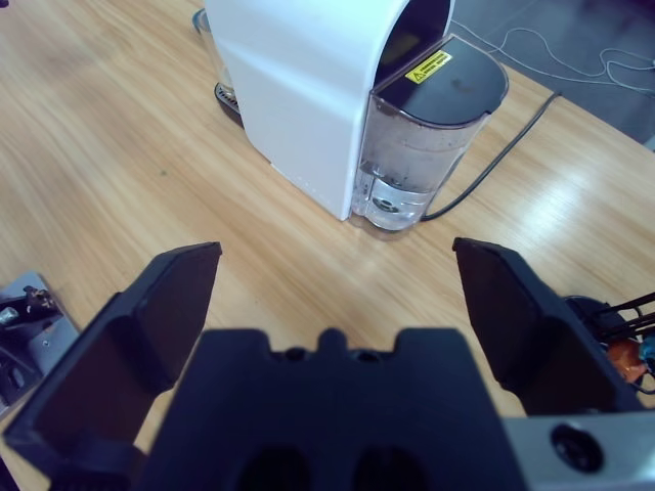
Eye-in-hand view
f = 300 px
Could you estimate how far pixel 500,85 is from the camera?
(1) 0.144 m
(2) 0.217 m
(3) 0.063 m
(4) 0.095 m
2

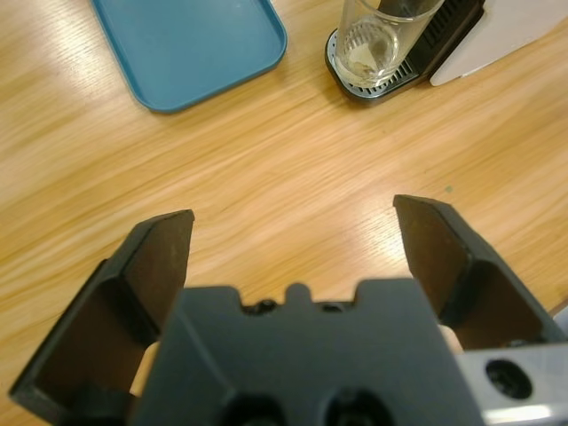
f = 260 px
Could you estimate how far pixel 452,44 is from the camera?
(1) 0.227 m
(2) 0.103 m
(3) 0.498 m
1

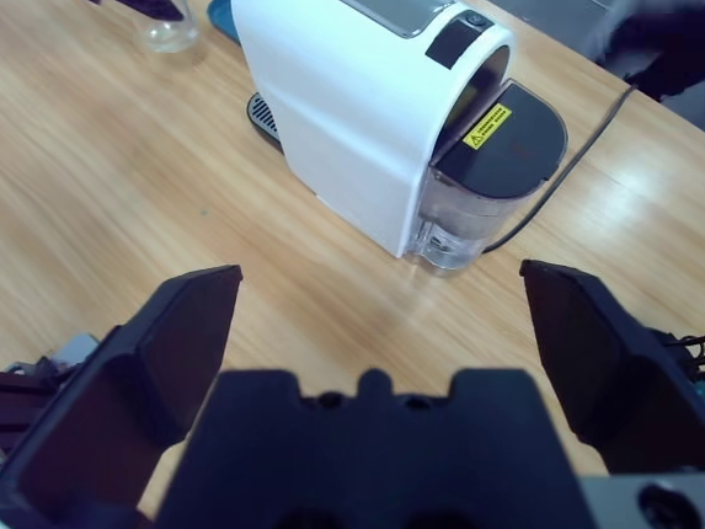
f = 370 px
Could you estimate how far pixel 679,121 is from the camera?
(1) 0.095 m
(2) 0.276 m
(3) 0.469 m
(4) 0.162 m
3

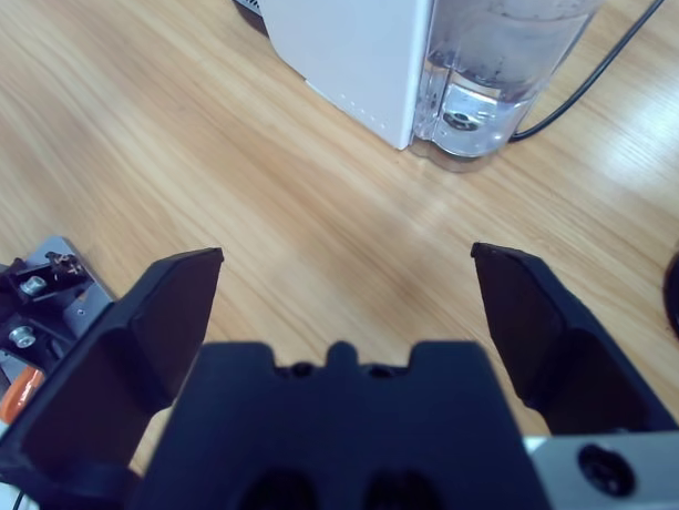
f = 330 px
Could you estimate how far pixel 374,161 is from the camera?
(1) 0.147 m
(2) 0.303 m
2

